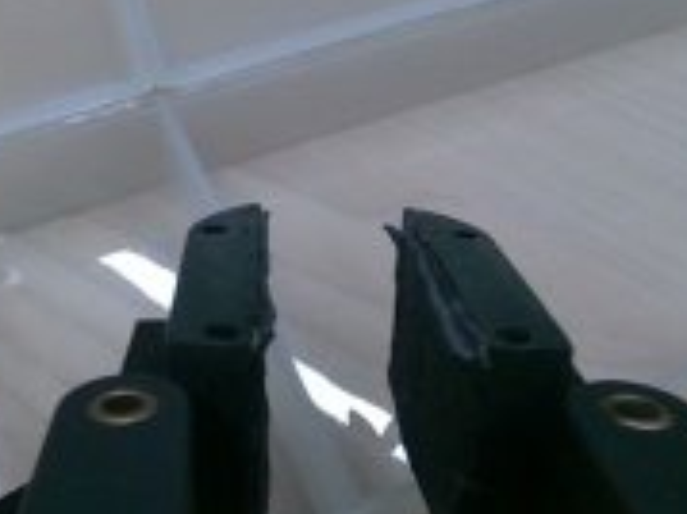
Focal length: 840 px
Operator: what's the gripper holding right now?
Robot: nothing, it's empty
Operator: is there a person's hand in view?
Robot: no
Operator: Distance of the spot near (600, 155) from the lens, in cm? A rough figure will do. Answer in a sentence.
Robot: The camera is 16 cm from the spot near (600, 155).
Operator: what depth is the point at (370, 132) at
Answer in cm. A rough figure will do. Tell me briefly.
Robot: Looks like 16 cm.
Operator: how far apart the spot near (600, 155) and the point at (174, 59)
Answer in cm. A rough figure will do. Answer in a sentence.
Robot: I get 8 cm.
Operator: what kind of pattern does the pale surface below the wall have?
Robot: faint wood-like streaks
